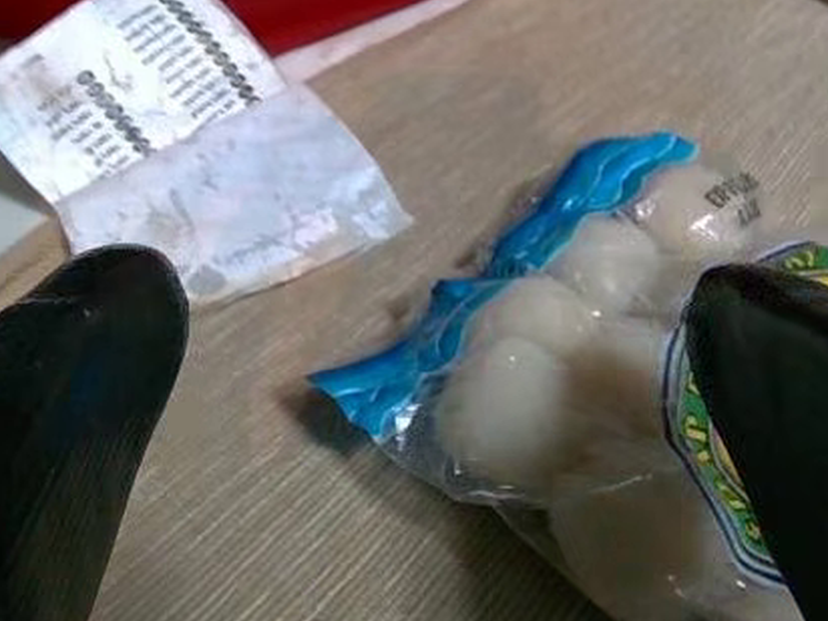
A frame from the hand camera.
[request] If the paper slip were pushed to the right in the image, would it end up nearer the photo's centre?
[reply] Yes.
[request] If you swept your gaze across the photo from one side edge to the other, which edge, left or right, should you start from to reach the paper slip as early as possible?
[reply] Left.
